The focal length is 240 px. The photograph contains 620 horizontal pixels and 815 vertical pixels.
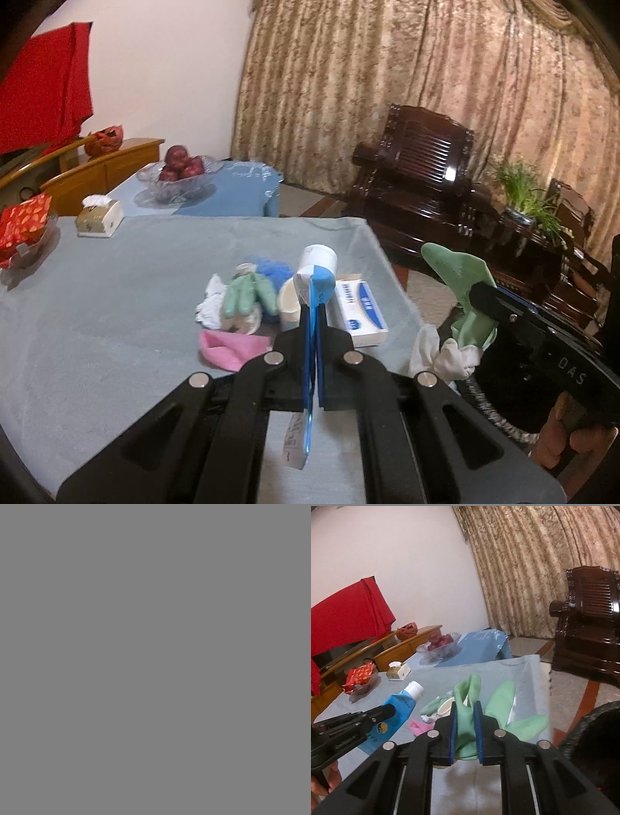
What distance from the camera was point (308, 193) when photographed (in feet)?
7.17

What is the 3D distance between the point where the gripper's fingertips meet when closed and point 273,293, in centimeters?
15.5

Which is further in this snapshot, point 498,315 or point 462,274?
point 462,274

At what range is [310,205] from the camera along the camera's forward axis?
6.415 feet

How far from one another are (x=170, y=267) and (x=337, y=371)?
383 mm

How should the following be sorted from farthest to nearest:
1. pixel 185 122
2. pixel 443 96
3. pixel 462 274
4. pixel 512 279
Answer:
1. pixel 185 122
2. pixel 443 96
3. pixel 512 279
4. pixel 462 274

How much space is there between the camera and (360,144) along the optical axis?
1218mm

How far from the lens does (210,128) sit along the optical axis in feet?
6.35

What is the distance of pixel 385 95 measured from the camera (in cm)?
159.6

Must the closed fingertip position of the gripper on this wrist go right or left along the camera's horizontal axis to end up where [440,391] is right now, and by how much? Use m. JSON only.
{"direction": "right", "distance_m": 0.041}

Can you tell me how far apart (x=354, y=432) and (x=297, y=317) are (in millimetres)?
142

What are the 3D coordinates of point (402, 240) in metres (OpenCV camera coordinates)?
(0.526, -0.080, 1.313)

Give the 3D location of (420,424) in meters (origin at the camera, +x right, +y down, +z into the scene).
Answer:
(0.032, 0.051, 0.053)

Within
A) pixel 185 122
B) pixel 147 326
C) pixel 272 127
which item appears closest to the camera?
pixel 147 326

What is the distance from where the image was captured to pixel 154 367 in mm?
216

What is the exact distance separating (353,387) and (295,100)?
2.37 meters

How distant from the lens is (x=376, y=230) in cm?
135.4

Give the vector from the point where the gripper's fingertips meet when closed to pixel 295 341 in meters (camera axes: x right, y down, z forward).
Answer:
(-0.006, 0.000, -0.038)

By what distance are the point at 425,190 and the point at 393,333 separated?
1.61 m

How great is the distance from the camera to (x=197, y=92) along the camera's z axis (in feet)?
5.08

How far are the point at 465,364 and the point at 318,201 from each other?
199.1cm

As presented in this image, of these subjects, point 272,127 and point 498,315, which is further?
point 272,127

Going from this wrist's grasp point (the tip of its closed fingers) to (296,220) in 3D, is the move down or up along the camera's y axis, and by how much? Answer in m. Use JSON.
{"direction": "up", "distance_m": 0.107}

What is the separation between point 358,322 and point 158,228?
0.45 m

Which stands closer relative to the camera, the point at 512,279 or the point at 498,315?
the point at 498,315

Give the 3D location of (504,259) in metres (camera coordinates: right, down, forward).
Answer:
(1.547, 0.045, 1.457)

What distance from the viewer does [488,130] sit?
1365 millimetres
